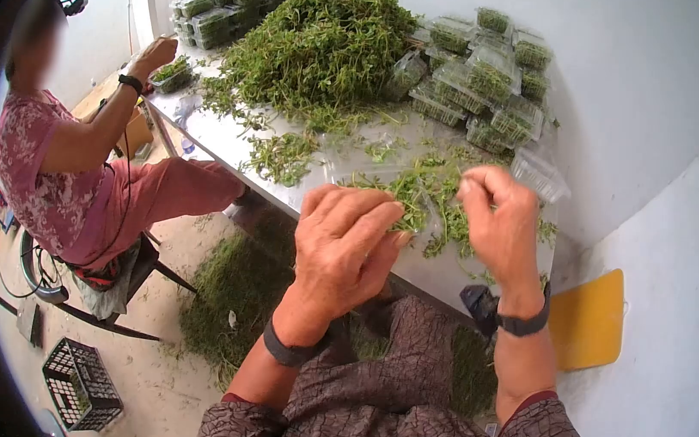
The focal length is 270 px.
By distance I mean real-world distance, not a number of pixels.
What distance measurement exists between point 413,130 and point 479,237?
0.357 meters

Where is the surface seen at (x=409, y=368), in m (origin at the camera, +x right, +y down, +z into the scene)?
(0.107, 0.286, 0.436)

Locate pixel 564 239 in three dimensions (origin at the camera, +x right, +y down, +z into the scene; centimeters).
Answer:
(98.0, 10.5, 91.9)

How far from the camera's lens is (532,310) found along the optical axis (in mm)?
196

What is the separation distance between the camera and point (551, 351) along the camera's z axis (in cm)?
19.7

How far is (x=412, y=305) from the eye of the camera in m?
0.508

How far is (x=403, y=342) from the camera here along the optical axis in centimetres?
47.9

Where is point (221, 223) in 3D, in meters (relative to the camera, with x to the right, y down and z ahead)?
(-0.619, 0.027, 1.164)

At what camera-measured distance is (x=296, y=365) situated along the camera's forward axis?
25.3 cm

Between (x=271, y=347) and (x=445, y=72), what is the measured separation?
53.5 cm

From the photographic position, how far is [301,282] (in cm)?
22.3

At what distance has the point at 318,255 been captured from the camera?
0.621 ft

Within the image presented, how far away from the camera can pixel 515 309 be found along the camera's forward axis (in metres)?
0.201

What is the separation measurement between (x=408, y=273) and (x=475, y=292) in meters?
0.105

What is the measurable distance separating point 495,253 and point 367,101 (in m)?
0.435

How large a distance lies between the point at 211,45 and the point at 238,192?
536mm

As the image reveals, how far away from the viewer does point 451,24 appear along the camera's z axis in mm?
456
